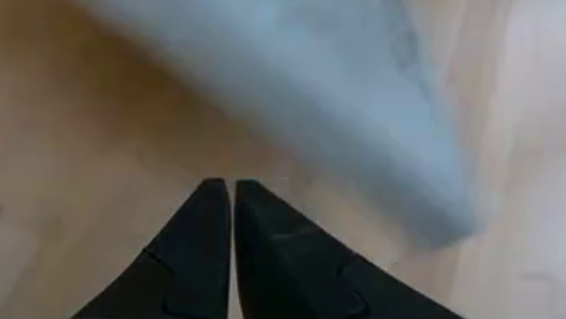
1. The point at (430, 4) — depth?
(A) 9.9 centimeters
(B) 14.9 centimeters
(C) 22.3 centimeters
C
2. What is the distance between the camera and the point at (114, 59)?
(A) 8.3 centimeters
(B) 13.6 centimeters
B
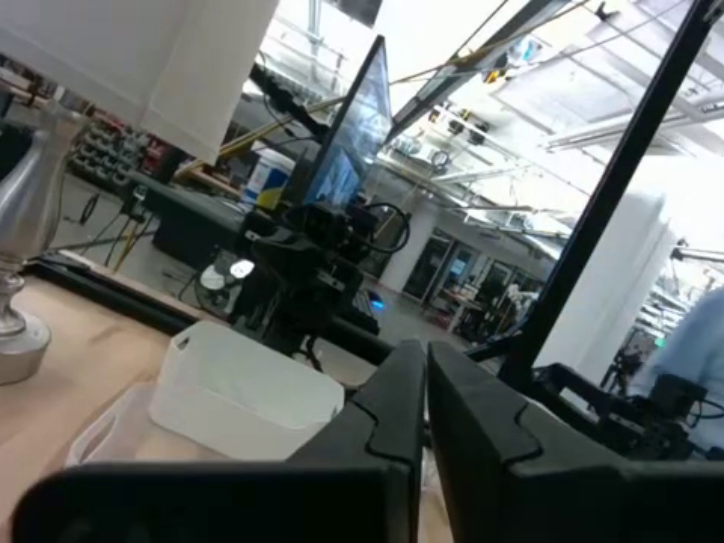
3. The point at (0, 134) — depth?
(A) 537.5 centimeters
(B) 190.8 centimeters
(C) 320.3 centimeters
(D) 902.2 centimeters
C
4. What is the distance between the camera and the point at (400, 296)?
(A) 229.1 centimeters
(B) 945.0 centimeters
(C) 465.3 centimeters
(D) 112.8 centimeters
C
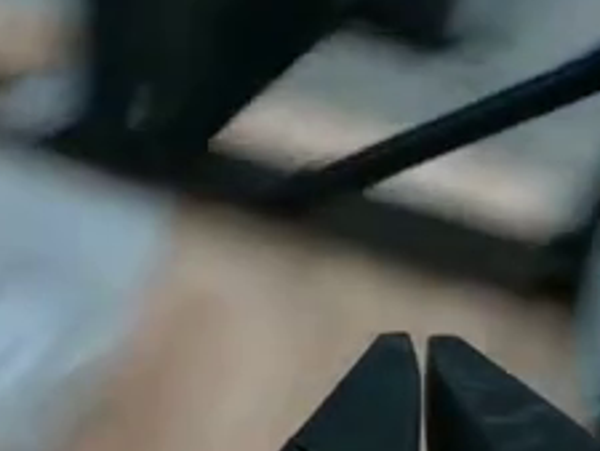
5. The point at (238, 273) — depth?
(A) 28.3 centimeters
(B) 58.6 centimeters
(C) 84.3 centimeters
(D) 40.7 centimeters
B
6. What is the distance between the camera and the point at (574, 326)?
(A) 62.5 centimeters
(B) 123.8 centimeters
A
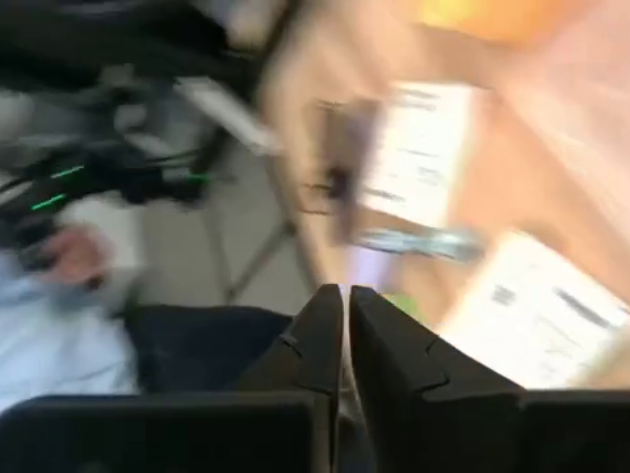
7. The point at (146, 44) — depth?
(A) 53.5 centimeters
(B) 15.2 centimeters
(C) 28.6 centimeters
A
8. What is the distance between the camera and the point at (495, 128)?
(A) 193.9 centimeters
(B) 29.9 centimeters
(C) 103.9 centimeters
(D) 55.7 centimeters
B
